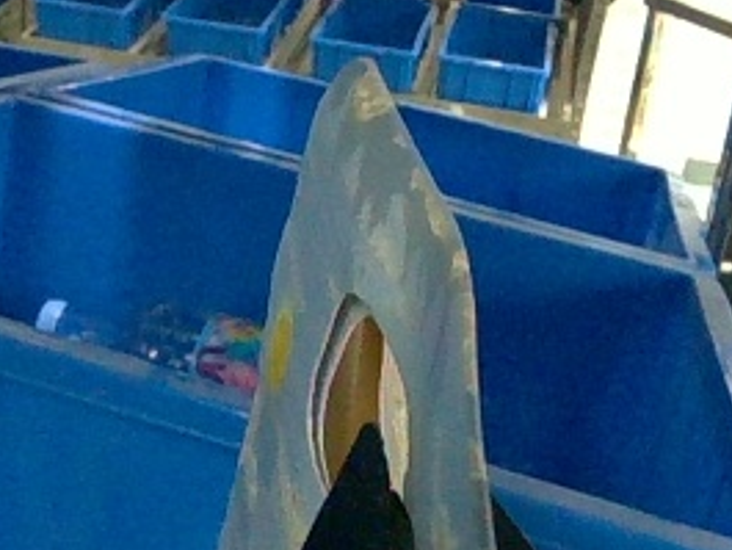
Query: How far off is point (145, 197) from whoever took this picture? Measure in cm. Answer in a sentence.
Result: Measured from the camera, point (145, 197) is 73 centimeters away.
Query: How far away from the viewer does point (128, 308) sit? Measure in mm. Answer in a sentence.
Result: From the lens, point (128, 308) is about 739 millimeters away.
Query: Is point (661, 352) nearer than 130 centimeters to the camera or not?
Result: Yes
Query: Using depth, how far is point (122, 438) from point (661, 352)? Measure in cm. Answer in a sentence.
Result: Point (122, 438) and point (661, 352) are 38 centimeters apart.
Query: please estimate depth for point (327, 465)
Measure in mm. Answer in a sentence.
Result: Point (327, 465) has a depth from the camera of 126 millimeters.
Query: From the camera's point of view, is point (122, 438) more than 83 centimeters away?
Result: No
